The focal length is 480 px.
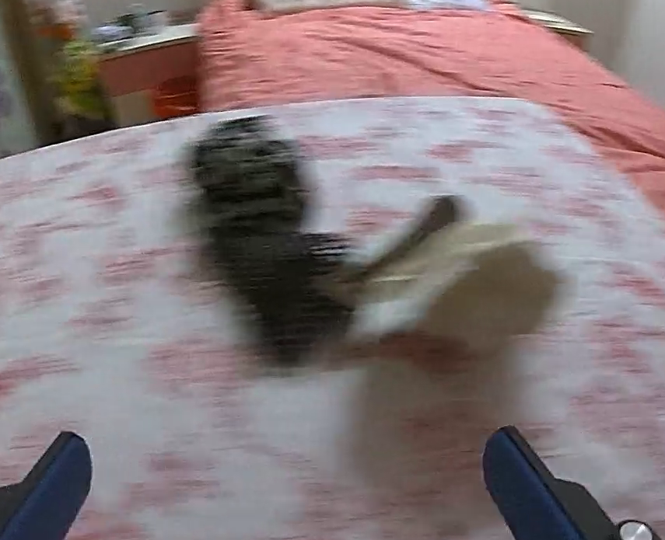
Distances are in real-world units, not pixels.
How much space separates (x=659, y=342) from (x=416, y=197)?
6.85 inches

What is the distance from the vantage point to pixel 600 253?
267mm

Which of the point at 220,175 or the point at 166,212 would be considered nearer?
the point at 220,175

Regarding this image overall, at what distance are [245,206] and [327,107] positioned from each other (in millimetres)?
192

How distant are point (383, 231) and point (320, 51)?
1290mm

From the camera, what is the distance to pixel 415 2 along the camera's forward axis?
1875 millimetres

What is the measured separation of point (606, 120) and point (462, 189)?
3.528 feet

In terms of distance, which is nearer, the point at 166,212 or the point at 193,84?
the point at 166,212

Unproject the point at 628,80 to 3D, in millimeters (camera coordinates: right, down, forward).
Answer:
(1991, -1295, 2575)

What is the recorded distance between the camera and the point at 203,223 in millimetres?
282

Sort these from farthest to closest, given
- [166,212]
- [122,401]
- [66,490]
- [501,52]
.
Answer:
[501,52] → [166,212] → [122,401] → [66,490]

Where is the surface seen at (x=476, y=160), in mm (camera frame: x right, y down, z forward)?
(109, -83, 345)

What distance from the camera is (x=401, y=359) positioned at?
8.18 inches

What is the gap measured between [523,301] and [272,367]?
10.9 centimetres

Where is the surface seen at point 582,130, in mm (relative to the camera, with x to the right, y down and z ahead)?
(620, -352, 1030)

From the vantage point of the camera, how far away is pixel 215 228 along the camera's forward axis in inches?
10.40

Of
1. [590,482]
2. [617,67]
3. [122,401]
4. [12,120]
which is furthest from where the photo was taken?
[617,67]

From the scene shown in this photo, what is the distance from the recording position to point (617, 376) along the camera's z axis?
20.0cm

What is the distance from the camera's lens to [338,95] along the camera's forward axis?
1086 millimetres

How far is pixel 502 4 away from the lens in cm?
198.1

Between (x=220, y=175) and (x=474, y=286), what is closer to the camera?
(x=474, y=286)

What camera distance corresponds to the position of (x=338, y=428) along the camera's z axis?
182mm

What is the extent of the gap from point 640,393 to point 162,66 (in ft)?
6.542
